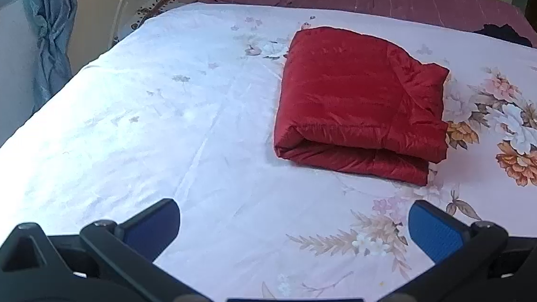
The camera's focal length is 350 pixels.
**To put the red quilted garment at [360, 107] at the image centre by sliding the object itself, should it move right or left?**
left

**Would turning the camera left swing it toward or away from the red quilted garment at [360, 107]?**
away from

